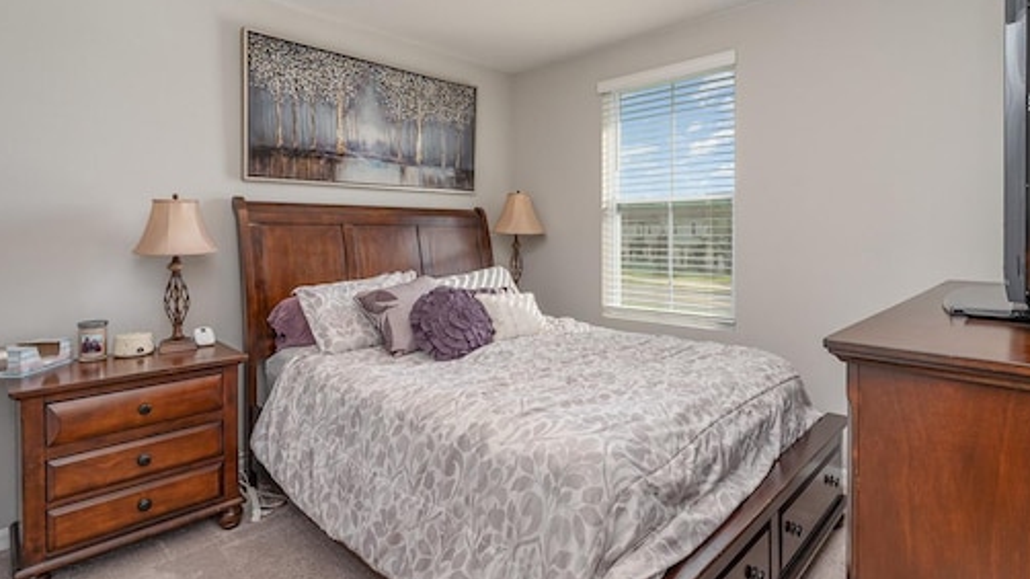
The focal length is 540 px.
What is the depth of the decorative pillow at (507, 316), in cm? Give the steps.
Opposite edges: (475, 295), (547, 327)
Real span ~ 42.3 cm
Span in pixels = sqrt((547 - 475)**2 + (327 - 295)**2) = 79 px
Depth = focal length * real span / span in pixels = 540 * 42.3 / 79 = 289.1 cm
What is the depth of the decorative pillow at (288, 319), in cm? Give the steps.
Opposite edges: (284, 298), (301, 347)
Real span ~ 26.8 cm
Span in pixels = sqrt((301 - 284)**2 + (347 - 298)**2) = 52 px
Depth = focal length * real span / span in pixels = 540 * 26.8 / 52 = 278.3 cm
